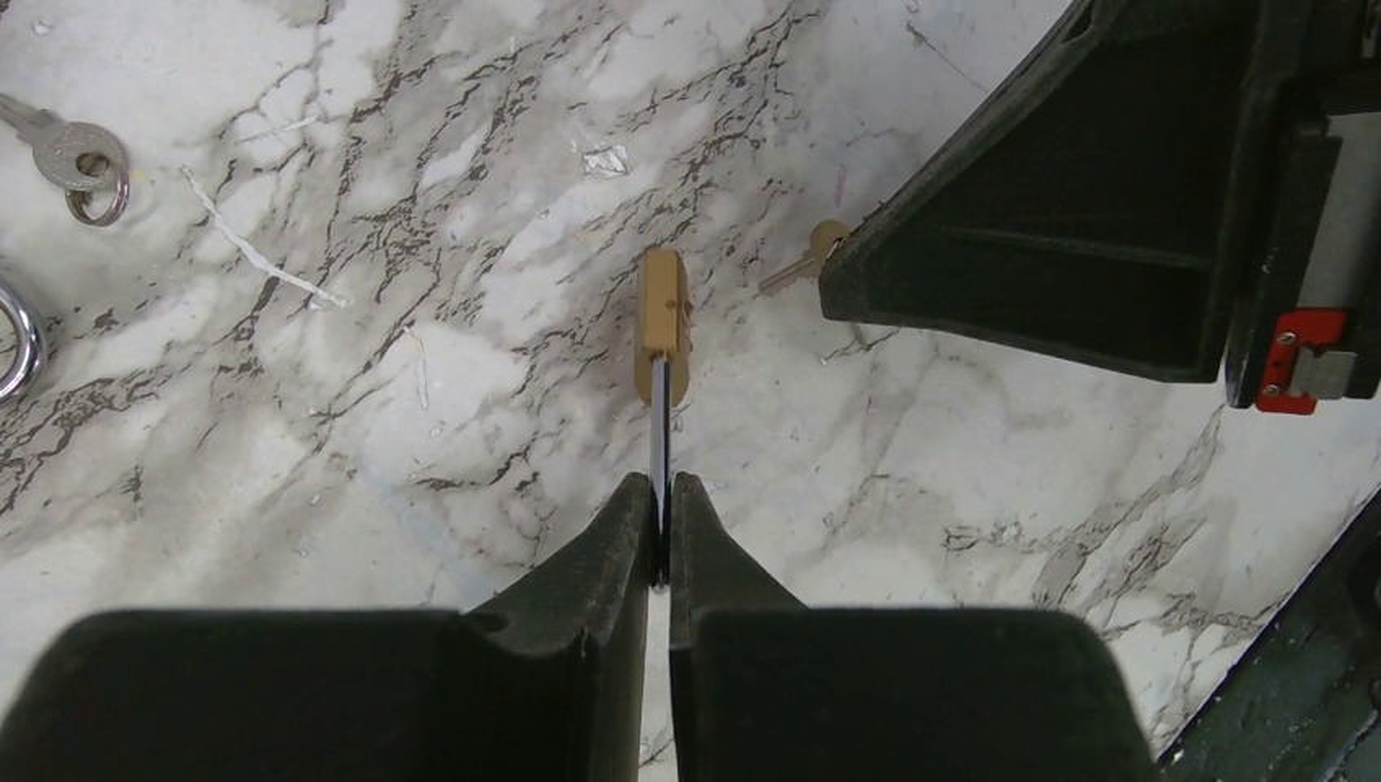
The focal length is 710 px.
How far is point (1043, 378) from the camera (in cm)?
22.3
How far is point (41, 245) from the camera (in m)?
0.147
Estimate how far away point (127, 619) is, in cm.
3.4
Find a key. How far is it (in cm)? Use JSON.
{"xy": [59, 139], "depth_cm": 14.5}
